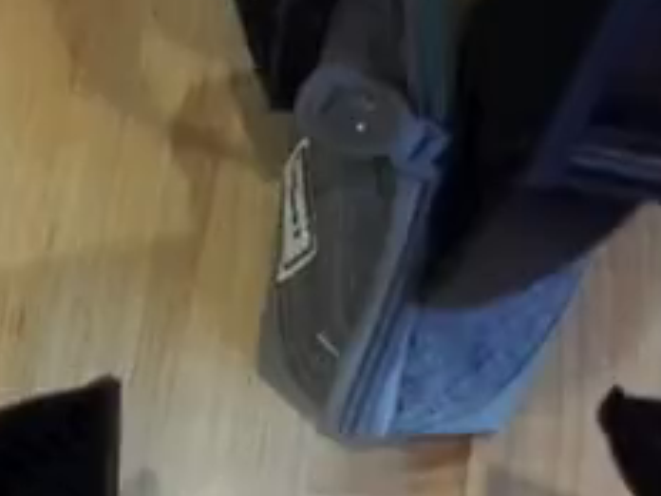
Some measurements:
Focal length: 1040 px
Question: Which lies at a shorter distance from the camera: the spot at pixel (x=534, y=332) or the spot at pixel (x=420, y=306)?
Answer: spot at pixel (x=420, y=306)

Question: How far away from the viewer does the spot at pixel (x=329, y=460) sit? (Unit: centimetres) Just the number.
Answer: 31.7

Question: need distance the spot at pixel (x=420, y=306) to the spot at pixel (x=329, y=460)
(Unit: centimetres) Just the number.
Answer: 8.2

Question: Please determine how far apart the spot at pixel (x=368, y=446) and the spot at pixel (x=44, y=238) are. (Unit: centimetres) Just the number.
Answer: 12.8

Question: what's the real distance the spot at pixel (x=272, y=468) to the spot at pixel (x=534, y=332)
(Unit: centimetres) Just the number.
Answer: 8.6

Question: Report the depth value at the spot at pixel (x=368, y=446). (Unit: centimetres) Just the number.
Answer: 31.9

Question: From this vantage point, how far off is the spot at pixel (x=44, y=238)? (Unit: centimetres) Just the number.
Answer: 34.4

